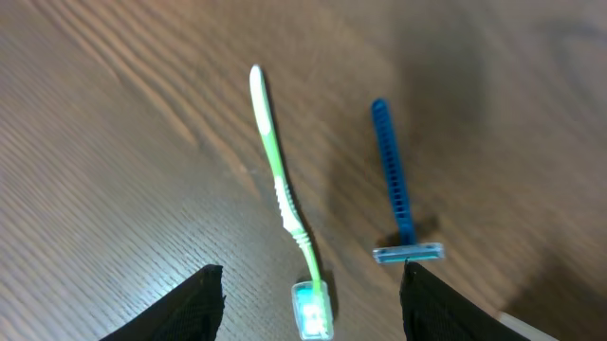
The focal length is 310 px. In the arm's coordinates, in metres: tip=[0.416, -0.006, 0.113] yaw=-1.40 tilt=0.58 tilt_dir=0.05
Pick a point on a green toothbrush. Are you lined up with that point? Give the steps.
Green toothbrush: at (310, 293)
Spot straight below the gripper: (290, 239)
Error right in the image: about 0.013 m
Error up in the image: about -0.034 m
Image right, in the arm's axes = (cos(yaw), sin(yaw)) = (cos(-1.40), sin(-1.40)) = (0.170, -0.985)
Image up, in the arm's axes = (-sin(yaw), cos(yaw)) = (0.985, 0.170)
Move = error right * image right + error up * image up = 0.013 * (0.170, -0.985) + (-0.034) * (0.985, 0.170) = (-0.031, -0.019) m
Goal = tip + move = (0.416, -0.006) + (-0.031, -0.019) = (0.385, -0.025) m
Distance to move = sqrt((-0.031)^2 + (-0.019)^2) = 0.036 m
Lined up (within 0.02 m)? 0.036 >= 0.02, so no
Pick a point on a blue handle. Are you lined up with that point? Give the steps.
Blue handle: at (382, 122)
Spot straight below the gripper: (290, 239)
Error right in the image: about 0.065 m
Error up in the image: about 0.083 m
Image right, in the arm's axes = (cos(yaw), sin(yaw)) = (cos(-1.40), sin(-1.40)) = (0.170, -0.985)
Image up, in the arm's axes = (-sin(yaw), cos(yaw)) = (0.985, 0.170)
Move = error right * image right + error up * image up = 0.065 * (0.170, -0.985) + 0.083 * (0.985, 0.170) = (0.093, -0.050) m
Goal = tip + move = (0.416, -0.006) + (0.093, -0.050) = (0.509, -0.056) m
Distance to move = sqrt(0.093^2 + (-0.050)^2) = 0.106 m
Lined up (within 0.02 m)? 0.106 >= 0.02, so no
